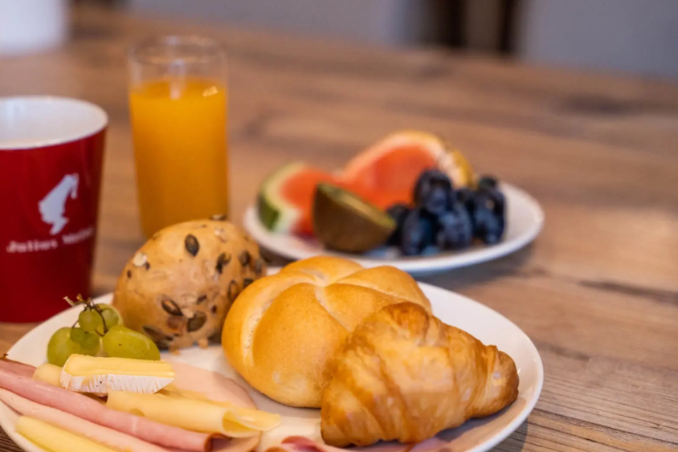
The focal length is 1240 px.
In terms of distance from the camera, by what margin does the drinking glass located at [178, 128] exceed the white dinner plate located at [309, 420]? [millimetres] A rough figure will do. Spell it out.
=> One hundred eighty-four millimetres.
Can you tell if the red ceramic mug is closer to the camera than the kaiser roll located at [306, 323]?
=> No.
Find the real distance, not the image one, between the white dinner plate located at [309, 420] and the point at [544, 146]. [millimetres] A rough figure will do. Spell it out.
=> Four hundred seventy-two millimetres.
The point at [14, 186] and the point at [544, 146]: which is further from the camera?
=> The point at [544, 146].
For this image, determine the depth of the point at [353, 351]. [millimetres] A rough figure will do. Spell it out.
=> Five hundred fourteen millimetres.
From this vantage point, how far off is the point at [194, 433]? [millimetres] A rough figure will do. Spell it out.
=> Five hundred seven millimetres.
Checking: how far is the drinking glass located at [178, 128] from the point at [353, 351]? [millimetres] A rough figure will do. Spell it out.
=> Two hundred sixty millimetres.
